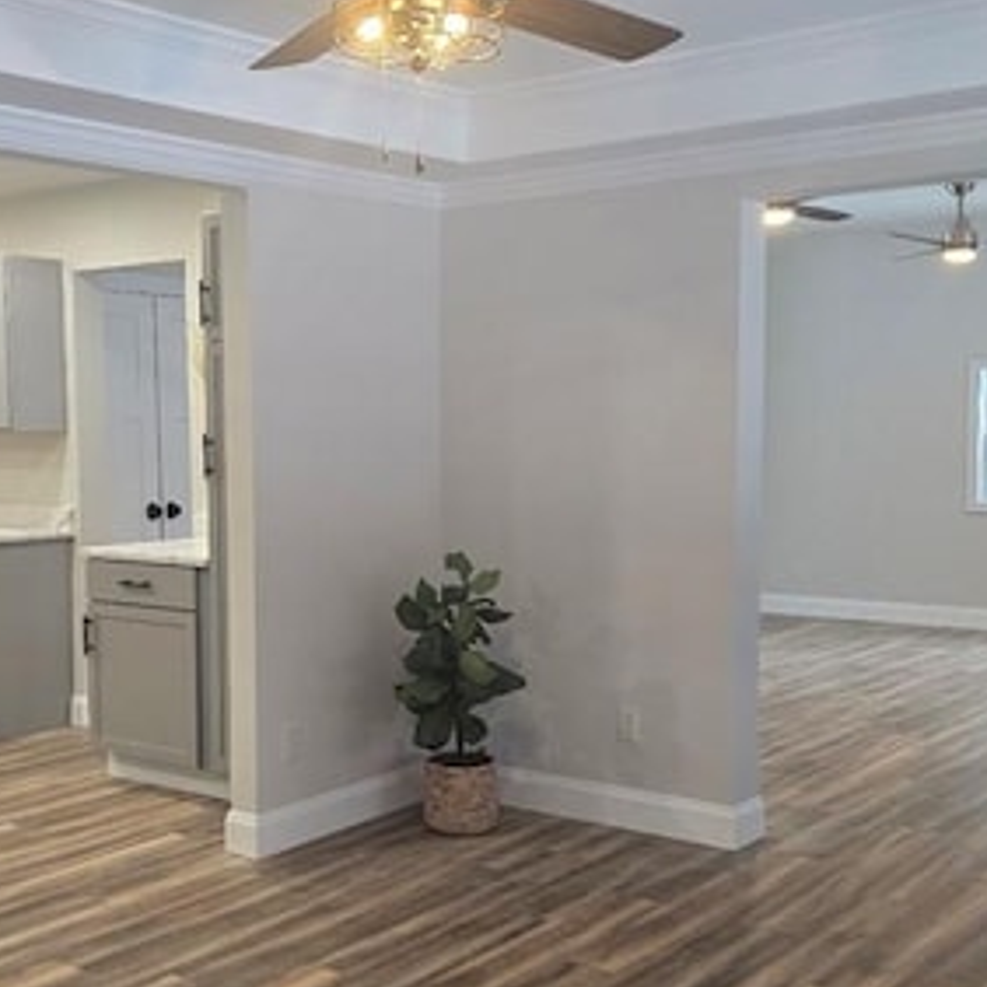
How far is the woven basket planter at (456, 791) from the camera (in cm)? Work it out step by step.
Edges: (461, 761), (461, 836)
Real size ≈ 26.6 cm
Size in the image = 836 - 761 = 75 px
Focal length ≈ 1430 px
Distance from the camera = focal length * real size / size in the image = 1430 * 26.6 / 75 = 507.2 cm
